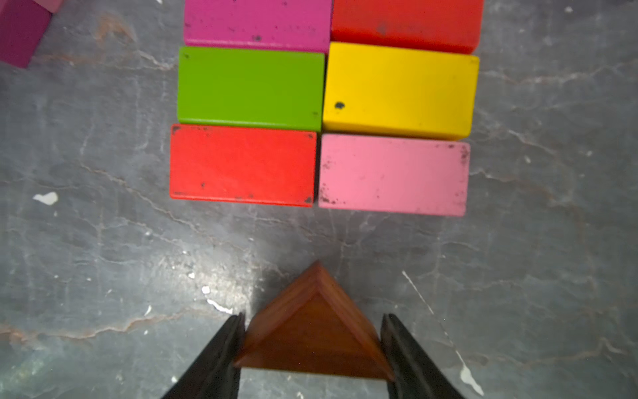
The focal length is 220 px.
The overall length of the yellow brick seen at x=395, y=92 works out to 6.0 centimeters.
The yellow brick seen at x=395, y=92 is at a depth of 9.0 centimeters.
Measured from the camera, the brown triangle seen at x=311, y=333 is 7.7 centimeters away.
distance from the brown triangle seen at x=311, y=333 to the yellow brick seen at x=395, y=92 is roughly 9.1 centimeters
